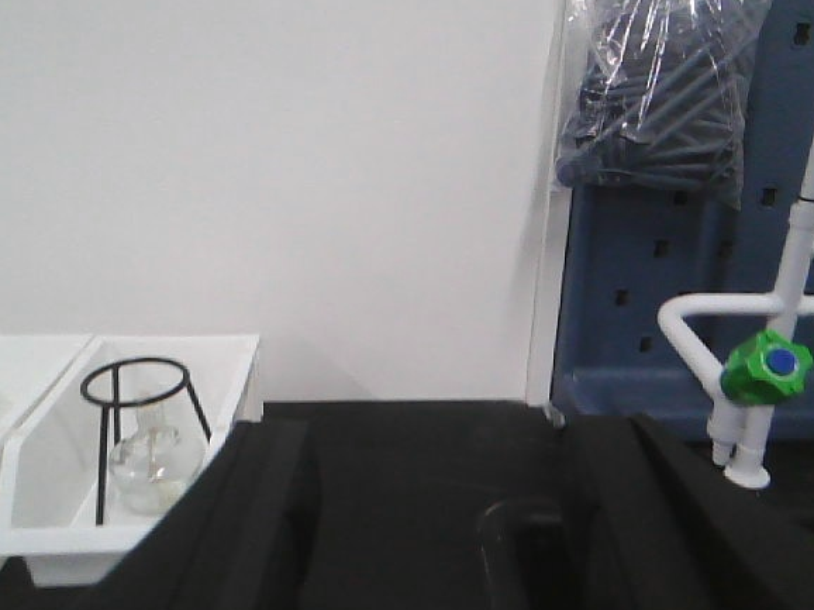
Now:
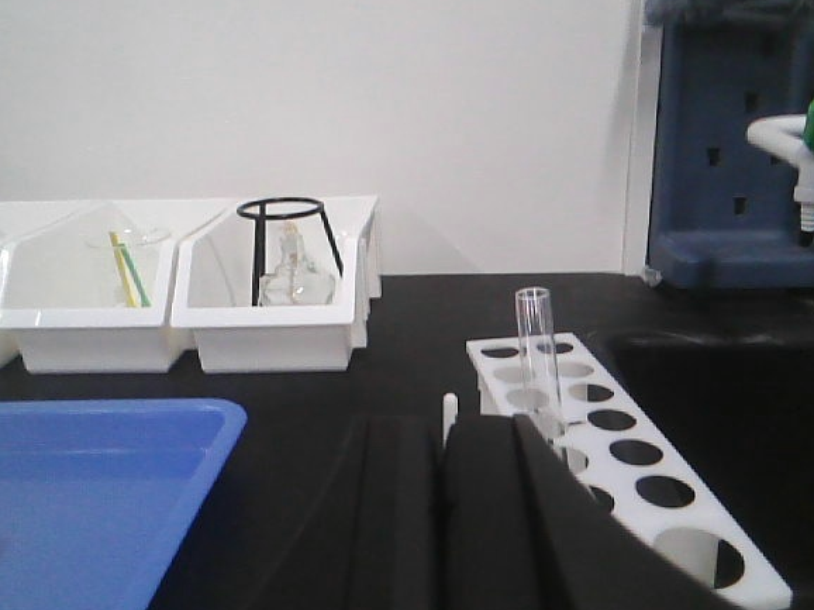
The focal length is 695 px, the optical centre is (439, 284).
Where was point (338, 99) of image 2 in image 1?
[218, 216]
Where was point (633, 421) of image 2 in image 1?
out of view
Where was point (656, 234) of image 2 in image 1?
[561, 371]
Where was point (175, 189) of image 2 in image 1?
[19, 305]
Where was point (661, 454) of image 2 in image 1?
out of view
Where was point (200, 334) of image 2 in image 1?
[29, 554]
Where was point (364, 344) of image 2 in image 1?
hidden
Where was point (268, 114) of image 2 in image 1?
[134, 228]
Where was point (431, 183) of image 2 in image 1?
[323, 308]
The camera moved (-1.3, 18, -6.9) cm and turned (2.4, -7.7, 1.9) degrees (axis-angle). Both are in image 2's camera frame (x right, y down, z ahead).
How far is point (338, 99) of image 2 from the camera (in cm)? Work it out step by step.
In image 1: (218, 216)
Lens distortion: small
Without the rotation = (218, 216) rotated by (-2.4, 7.7, -1.9) degrees = (316, 253)
Disparity in y = 253 − 99 = 154 px
Pixels from centre = 253 − 284 = -31 px
Depth = (focal length × move down − pixels from centre × move ahead) ÷ disparity = (695 × 18 − (-31) × (-6.9)) ÷ 154 = (12510 − 213.9) ÷ 154 = 12296.1 ÷ 154 = 79.8 cm
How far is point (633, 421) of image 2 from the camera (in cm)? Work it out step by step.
In image 1: out of view, so can't triangulate
Estimated depth ≈ 33.9 cm
